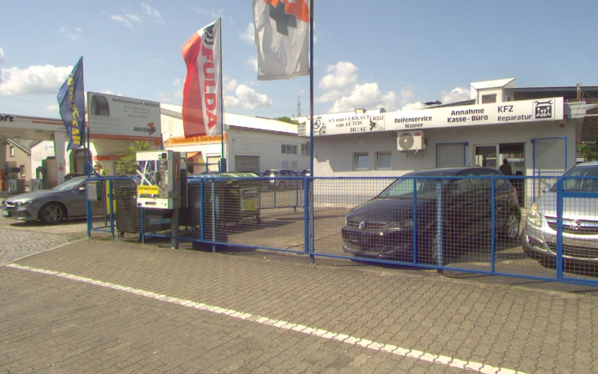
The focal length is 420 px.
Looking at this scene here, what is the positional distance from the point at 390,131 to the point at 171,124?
23.3 m

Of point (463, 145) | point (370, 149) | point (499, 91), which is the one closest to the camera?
point (463, 145)

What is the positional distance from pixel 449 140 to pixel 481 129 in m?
1.09

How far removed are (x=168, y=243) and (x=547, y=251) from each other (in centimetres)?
722

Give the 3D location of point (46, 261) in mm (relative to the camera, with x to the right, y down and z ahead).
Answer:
(-4235, 1203, 7378)

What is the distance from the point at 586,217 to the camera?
16.2ft

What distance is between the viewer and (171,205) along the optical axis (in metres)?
7.72

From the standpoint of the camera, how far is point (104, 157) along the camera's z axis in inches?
1544

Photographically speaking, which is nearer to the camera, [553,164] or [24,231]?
[24,231]

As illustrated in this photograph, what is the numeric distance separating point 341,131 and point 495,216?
11.3 meters

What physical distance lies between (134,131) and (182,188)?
11.7 feet

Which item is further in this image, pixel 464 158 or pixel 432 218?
pixel 464 158

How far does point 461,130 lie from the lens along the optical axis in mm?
13904

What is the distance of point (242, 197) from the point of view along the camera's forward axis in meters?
11.4

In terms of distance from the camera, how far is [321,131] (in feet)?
53.4

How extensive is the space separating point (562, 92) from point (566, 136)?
227 feet

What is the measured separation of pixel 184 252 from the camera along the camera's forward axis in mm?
7536

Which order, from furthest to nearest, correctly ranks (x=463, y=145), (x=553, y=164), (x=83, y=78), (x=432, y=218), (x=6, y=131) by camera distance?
(x=6, y=131)
(x=83, y=78)
(x=463, y=145)
(x=553, y=164)
(x=432, y=218)

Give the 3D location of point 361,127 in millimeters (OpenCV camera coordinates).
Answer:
(2352, -2107, 15281)

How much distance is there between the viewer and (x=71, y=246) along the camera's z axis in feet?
28.3

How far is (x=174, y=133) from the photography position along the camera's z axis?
33.8 metres

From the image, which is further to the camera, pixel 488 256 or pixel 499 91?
pixel 499 91

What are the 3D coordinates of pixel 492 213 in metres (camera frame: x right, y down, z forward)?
(2.27, 0.30, 4.76)
